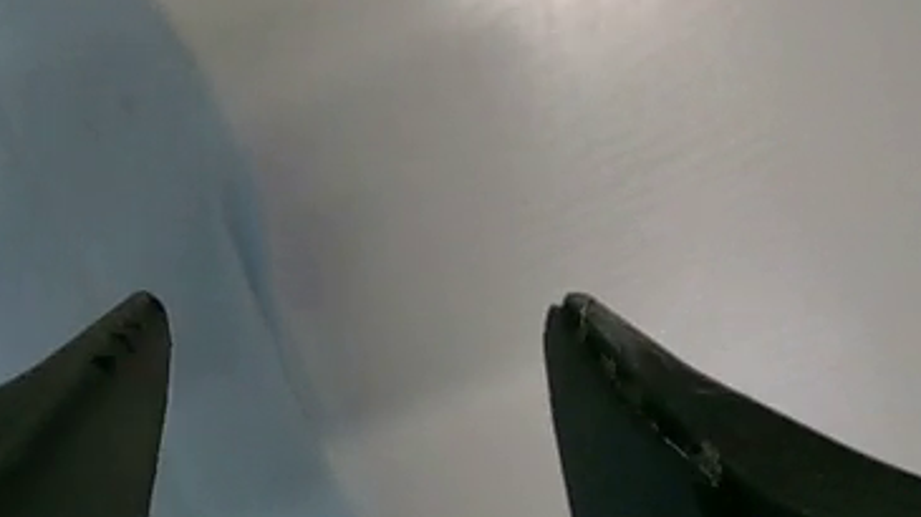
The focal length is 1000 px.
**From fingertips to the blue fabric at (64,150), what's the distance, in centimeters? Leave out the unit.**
13.8

